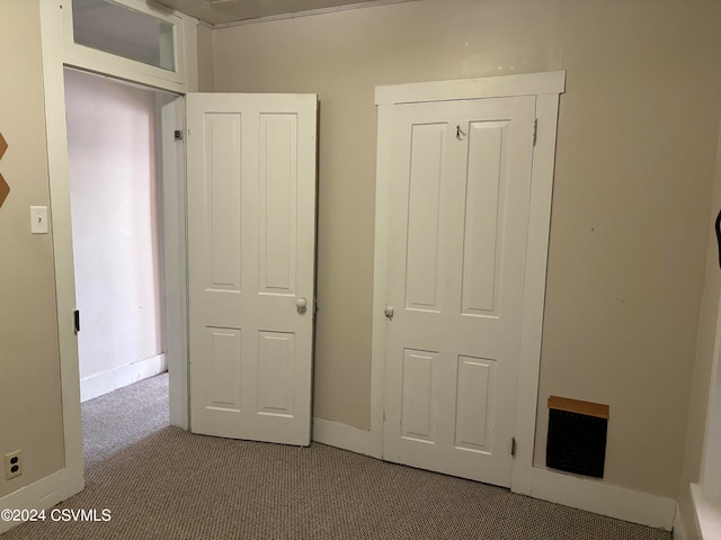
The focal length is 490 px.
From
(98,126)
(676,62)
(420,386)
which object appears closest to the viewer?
(676,62)

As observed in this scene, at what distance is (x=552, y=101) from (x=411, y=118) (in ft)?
2.20

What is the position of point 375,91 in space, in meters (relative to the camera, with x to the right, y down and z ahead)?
(0.08, -0.94, 2.60)

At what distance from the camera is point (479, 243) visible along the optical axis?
2438mm

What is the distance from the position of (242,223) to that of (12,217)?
1.09 meters

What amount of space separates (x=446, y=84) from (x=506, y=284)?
1.02 metres

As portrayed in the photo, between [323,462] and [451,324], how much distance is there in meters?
1.06

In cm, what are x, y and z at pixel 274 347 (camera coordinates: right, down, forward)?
(-51, 45, 289)

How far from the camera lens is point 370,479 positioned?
2.58 metres

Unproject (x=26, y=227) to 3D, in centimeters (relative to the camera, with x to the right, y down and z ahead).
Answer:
(-142, -18, 210)

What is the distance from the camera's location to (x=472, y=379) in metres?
2.53

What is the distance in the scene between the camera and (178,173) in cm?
288

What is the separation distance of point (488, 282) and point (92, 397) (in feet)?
9.62

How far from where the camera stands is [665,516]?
222 centimetres

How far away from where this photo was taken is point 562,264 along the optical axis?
2.30 meters

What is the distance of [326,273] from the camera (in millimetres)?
2867

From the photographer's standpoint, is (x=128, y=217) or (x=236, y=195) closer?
(x=236, y=195)

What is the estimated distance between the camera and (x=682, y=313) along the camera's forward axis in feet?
6.97

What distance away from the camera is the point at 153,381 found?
155 inches

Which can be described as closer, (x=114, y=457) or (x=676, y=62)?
(x=676, y=62)

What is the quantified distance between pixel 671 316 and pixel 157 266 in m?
3.65

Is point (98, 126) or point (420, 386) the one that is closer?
point (420, 386)

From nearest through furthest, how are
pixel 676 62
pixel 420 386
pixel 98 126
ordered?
pixel 676 62, pixel 420 386, pixel 98 126
